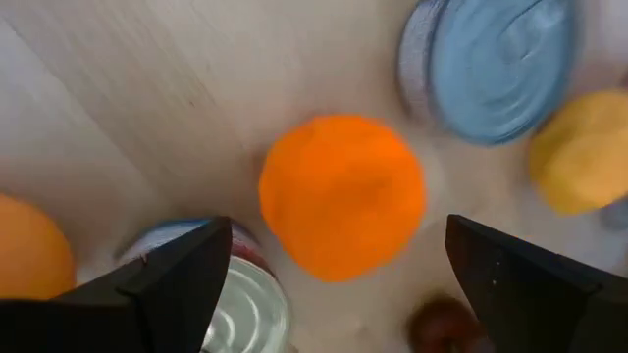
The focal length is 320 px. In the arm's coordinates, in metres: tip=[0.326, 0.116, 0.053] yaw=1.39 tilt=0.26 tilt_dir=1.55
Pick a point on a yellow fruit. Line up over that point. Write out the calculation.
Yellow fruit: at (579, 148)
Where the gripper would land: (336, 219)
Error right in the image: about 0.160 m
Error up in the image: about 0.009 m
Image right, in the arm's axes = (cos(yaw), sin(yaw)) = (cos(1.39), sin(1.39)) = (0.180, 0.984)
Image up, in the arm's axes = (-sin(yaw), cos(yaw)) = (-0.984, 0.180)
Move = error right * image right + error up * image up = 0.160 * (0.180, 0.984) + 0.009 * (-0.984, 0.180) = (0.020, 0.159) m
Target = tip + move = (0.326, 0.116) + (0.020, 0.159) = (0.346, 0.275) m
Distance to move = sqrt(0.020^2 + 0.159^2) = 0.160 m
Lined up already (within 0.02 m)? 0.160 >= 0.02, so no
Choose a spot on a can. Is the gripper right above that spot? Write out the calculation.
Can: at (249, 327)
Where the gripper would land: (336, 219)
Error right in the image: about -0.032 m
Error up in the image: about -0.058 m
Image right, in the arm's axes = (cos(yaw), sin(yaw)) = (cos(1.39), sin(1.39)) = (0.180, 0.984)
Image up, in the arm's axes = (-sin(yaw), cos(yaw)) = (-0.984, 0.180)
Move = error right * image right + error up * image up = -0.032 * (0.180, 0.984) + (-0.058) * (-0.984, 0.180) = (0.051, -0.042) m
Target = tip + move = (0.326, 0.116) + (0.051, -0.042) = (0.377, 0.074) m
Distance to move = sqrt(0.051^2 + (-0.042)^2) = 0.066 m
Lined up (within 0.02 m)? 0.066 >= 0.02, so no
